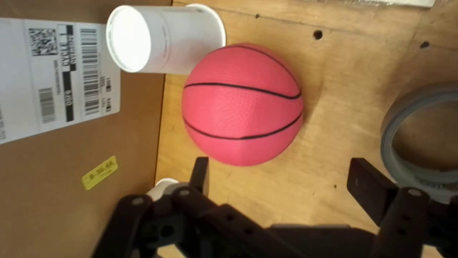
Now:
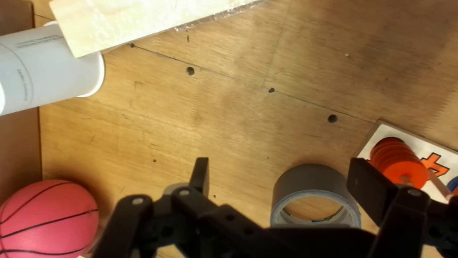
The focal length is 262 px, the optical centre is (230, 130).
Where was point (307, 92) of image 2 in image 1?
out of view
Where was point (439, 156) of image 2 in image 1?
out of view
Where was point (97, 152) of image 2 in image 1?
hidden
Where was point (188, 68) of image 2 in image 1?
[315, 32]
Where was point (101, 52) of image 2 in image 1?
[225, 27]
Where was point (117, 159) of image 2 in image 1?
hidden
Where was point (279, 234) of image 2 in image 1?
on the gripper
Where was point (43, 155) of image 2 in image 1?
[160, 138]
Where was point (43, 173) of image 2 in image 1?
[157, 157]
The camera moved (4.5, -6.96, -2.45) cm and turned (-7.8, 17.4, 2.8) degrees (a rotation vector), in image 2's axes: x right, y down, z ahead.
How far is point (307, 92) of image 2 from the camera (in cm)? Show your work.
In image 1: out of view, so can't triangulate
Depth by eye ~ 26.6 cm
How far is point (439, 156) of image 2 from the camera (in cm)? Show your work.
In image 1: out of view, so can't triangulate
Depth by eye ~ 25.3 cm
